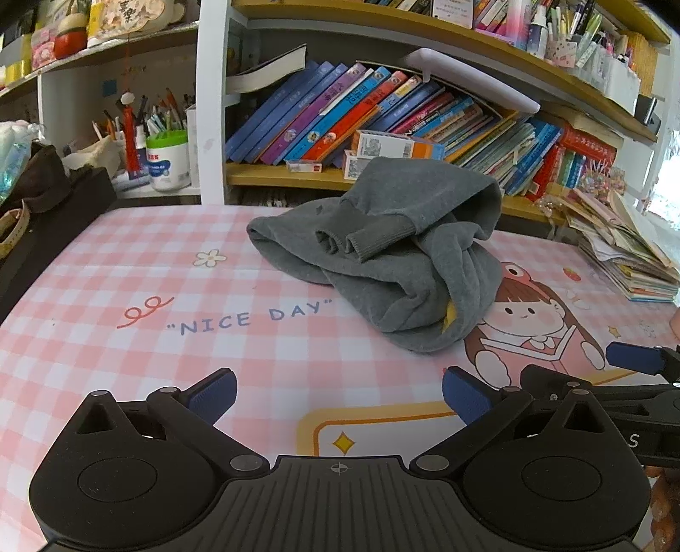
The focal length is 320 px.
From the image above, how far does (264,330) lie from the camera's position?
0.267m

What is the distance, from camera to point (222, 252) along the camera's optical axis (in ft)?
1.164

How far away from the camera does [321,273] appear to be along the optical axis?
0.318 m

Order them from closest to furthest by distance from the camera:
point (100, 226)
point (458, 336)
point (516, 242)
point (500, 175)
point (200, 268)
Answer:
1. point (458, 336)
2. point (200, 268)
3. point (100, 226)
4. point (516, 242)
5. point (500, 175)

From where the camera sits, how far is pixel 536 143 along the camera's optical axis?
1.687ft

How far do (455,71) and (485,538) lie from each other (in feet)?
1.651

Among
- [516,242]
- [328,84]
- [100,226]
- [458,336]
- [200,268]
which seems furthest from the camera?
[516,242]

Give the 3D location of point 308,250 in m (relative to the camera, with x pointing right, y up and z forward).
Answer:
(-0.030, 0.040, 0.292)

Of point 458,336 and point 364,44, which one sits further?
point 364,44

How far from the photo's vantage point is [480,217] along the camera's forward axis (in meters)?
0.321

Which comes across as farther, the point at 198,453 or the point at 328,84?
the point at 328,84

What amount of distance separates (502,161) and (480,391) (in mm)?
580

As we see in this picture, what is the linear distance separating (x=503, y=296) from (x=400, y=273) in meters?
0.198

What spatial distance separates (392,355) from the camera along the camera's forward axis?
0.262 m

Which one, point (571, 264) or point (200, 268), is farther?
point (571, 264)

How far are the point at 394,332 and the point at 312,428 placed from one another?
105mm

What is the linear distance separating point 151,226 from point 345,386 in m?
0.359

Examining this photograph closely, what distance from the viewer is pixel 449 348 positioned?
275 mm

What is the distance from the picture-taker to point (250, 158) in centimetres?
50.2

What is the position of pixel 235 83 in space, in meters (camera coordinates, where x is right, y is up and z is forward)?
(-0.158, 0.315, 0.381)

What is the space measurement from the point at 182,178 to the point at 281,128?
0.654ft

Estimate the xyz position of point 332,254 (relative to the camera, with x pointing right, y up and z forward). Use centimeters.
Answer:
(-0.7, 3.4, 27.6)

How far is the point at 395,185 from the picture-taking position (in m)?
0.307
